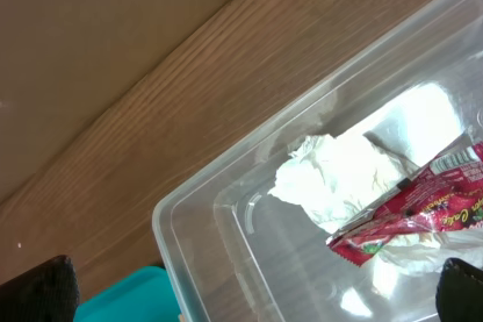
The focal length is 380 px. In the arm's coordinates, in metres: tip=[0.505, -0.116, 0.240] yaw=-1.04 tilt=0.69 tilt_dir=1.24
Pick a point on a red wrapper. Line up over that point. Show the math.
Red wrapper: at (463, 194)
Where the gripper would land: (384, 208)
Offset right in the image ≈ 0.049 m
Offset up in the image ≈ 0.011 m
Image right, in the arm's axes = (cos(yaw), sin(yaw)) = (cos(-1.04), sin(-1.04)) = (0.506, -0.862)
Image up, in the arm's axes = (-sin(yaw), cos(yaw)) = (0.862, 0.506)
Move = offset right × image right + offset up × image up = 0.049 × (0.506, -0.862) + 0.011 × (0.862, 0.506) = (0.034, -0.037) m
Target = tip + move = (0.505, -0.116) + (0.034, -0.037) = (0.539, -0.153) m
Length of the move = √(0.034² + (-0.037)²) = 0.050 m
Lined up before the move (within 0.02 m)? 0.050 ≥ 0.02, so no
